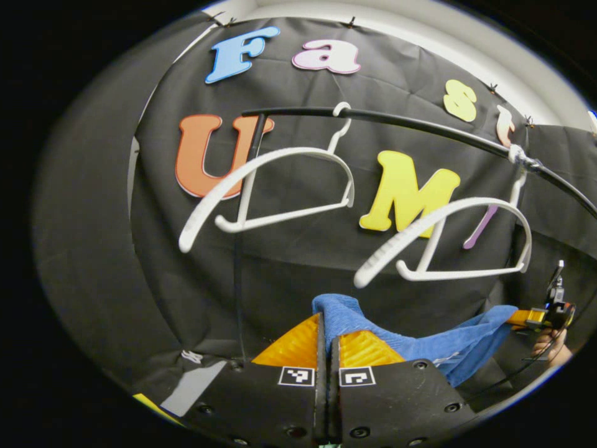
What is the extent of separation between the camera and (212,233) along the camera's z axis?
57.2 centimetres

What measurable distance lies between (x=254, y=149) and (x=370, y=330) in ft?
1.079

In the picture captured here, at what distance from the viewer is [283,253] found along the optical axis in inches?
23.95

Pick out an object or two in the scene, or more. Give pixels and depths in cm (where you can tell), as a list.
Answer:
- black rail (430, 127): 16.4 cm
- blue garment (426, 343)

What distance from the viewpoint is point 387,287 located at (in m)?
0.653

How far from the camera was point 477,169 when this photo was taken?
0.491 meters

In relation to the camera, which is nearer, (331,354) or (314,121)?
(331,354)

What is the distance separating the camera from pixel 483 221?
542mm

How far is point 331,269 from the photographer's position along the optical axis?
2.072ft

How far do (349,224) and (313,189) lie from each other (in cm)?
16.1

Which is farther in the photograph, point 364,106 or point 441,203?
point 441,203

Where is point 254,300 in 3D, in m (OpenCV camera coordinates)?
(-0.171, 0.318, 0.678)

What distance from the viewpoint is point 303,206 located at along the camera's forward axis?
548 millimetres

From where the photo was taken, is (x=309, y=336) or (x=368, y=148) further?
(x=368, y=148)

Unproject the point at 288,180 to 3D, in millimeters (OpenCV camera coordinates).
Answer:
(-30, -131, 522)

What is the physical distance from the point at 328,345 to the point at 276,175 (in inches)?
19.15

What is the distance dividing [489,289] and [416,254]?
2.139ft

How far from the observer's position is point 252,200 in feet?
1.770
